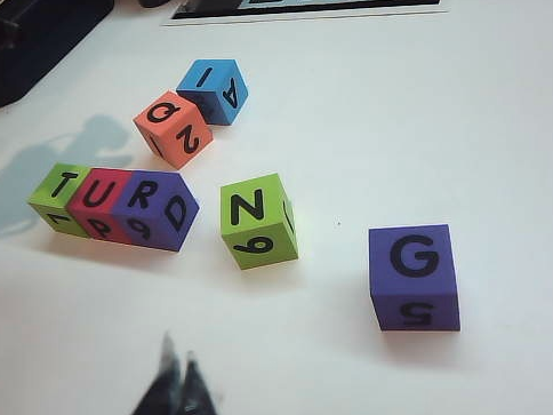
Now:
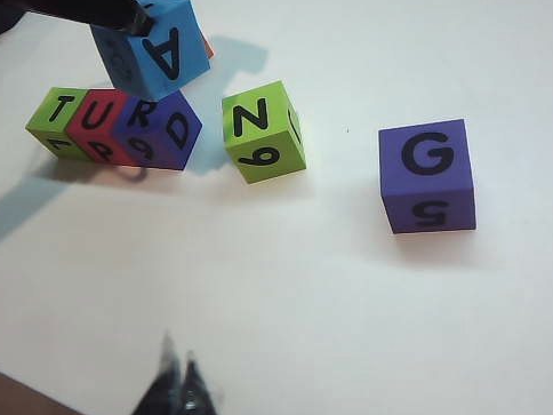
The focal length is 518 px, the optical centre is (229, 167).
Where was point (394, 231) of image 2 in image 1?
[382, 328]
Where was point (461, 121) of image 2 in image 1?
[445, 226]
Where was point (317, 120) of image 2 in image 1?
[309, 211]
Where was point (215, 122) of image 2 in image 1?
[212, 207]
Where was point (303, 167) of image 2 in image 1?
[295, 257]
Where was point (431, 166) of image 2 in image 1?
[417, 268]
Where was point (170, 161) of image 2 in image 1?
[166, 242]
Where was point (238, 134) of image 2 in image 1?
[234, 222]
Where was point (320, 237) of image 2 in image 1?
[310, 329]
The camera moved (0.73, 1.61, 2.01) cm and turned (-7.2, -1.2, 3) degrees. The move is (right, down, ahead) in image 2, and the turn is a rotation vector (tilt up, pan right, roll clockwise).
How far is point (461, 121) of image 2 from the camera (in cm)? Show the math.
Match in image 1: (445, 226)
Lens distortion: small
Corrected for the turn = (445, 226) rotated by (7.2, 1.2, -3) degrees = (458, 149)
Parallax in y = 149 - 121 = 28 px
Pixels from centre = 149 - 167 = -18 px
Depth = (focal length × move down - pixels from centre × move ahead) / parallax = (518 × 1.61 - (-18) × 2.01) / 28 = (833.98 - (-36.18)) / 28 = 870.16 / 28 = 31.1 cm
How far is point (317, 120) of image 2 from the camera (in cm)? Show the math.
Match in image 1: (309, 211)
Lens distortion: small
Corrected for the turn = (309, 211) rotated by (7.2, 1.2, -3) degrees = (320, 141)
Parallax in y = 141 - 120 = 21 px
Pixels from centre = 141 - 167 = -26 px
Depth = (focal length × move down - pixels from centre × move ahead) / parallax = (518 × 1.61 - (-26) × 2.01) / 21 = (833.98 - (-52.26)) / 21 = 886.24 / 21 = 42.2 cm
